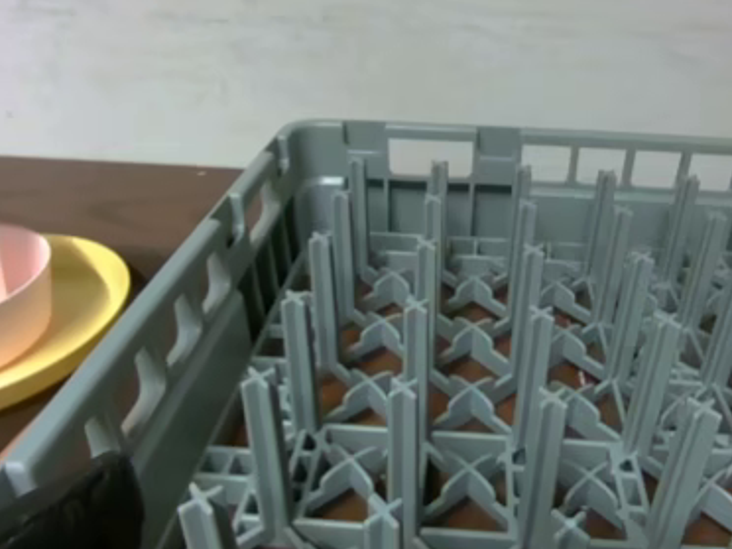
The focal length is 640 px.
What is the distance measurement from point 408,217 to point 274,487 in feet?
0.868

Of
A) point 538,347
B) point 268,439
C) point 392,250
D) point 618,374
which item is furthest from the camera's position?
point 392,250

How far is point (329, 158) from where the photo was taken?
1.512 ft

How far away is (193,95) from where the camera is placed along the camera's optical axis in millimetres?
610

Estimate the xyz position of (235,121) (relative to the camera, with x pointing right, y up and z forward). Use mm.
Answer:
(-120, 144, 615)

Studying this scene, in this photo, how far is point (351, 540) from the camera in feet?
0.835

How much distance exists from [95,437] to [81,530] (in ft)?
0.492

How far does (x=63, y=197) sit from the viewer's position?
59.8 cm

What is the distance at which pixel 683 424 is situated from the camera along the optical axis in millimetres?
220

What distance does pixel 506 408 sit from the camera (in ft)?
1.062

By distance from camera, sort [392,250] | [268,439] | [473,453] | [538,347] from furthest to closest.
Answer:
[392,250] → [473,453] → [538,347] → [268,439]

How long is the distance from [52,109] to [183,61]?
14.7 centimetres

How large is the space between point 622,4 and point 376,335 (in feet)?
1.142

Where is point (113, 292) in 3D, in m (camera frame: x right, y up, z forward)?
(-0.160, -0.011, 0.431)

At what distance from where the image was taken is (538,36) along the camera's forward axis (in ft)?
1.715

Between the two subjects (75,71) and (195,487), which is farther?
(75,71)

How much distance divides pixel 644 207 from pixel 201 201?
0.371 meters

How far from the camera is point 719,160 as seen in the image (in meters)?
0.442

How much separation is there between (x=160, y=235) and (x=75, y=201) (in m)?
0.112

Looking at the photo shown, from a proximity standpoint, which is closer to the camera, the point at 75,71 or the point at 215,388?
the point at 215,388

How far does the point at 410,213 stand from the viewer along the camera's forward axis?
1.561ft

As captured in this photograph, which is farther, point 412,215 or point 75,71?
point 75,71

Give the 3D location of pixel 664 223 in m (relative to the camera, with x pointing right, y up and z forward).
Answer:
(0.216, 0.037, 0.439)
